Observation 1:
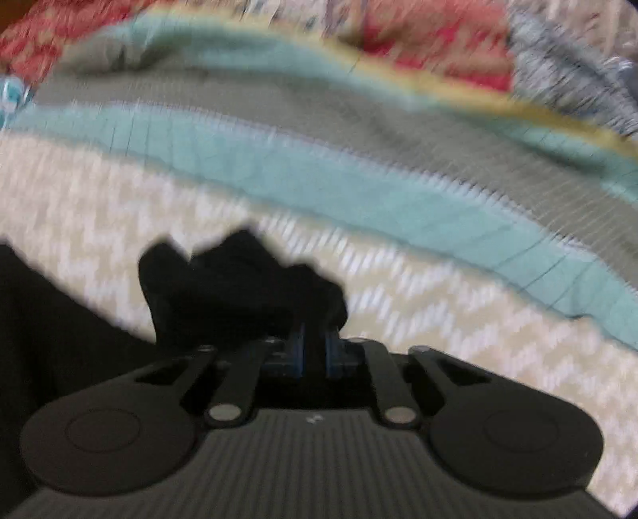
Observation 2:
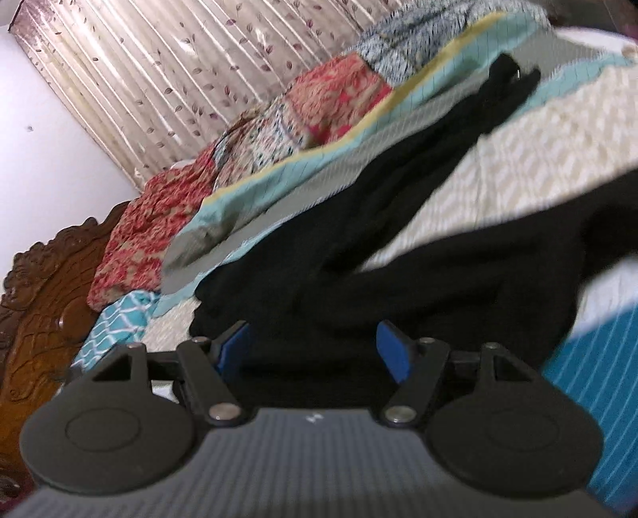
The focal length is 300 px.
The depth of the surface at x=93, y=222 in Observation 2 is 40.6 inches.
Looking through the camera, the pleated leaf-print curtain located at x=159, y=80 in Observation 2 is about 40.0 inches away.
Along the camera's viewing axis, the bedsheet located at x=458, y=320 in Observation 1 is 5.4 inches out.
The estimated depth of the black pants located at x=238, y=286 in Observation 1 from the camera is 5.2 inches.
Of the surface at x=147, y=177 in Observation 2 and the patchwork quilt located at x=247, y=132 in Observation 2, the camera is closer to the patchwork quilt located at x=247, y=132 in Observation 2.
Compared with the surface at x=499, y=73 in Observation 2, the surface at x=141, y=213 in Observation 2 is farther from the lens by 25.4 inches.
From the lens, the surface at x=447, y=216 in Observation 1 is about 6.8 inches away.
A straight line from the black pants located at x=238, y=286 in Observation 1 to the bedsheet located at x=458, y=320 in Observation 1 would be 4.3 inches long.
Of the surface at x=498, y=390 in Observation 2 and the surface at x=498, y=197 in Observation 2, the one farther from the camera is the surface at x=498, y=197 in Observation 2.
